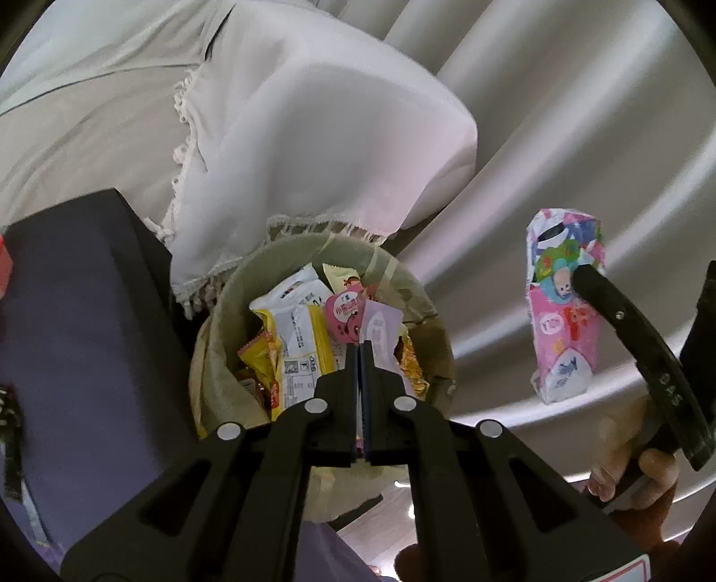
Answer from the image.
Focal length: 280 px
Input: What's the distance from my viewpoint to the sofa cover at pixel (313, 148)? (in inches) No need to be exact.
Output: 9 inches
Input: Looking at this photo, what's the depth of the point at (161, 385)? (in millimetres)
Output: 146 millimetres
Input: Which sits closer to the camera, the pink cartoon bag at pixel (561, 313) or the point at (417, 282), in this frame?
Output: the pink cartoon bag at pixel (561, 313)
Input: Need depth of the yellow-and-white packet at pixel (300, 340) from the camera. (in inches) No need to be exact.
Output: 8 inches
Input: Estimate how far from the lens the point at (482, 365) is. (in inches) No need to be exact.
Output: 17 inches
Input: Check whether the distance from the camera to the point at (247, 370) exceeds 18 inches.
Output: no
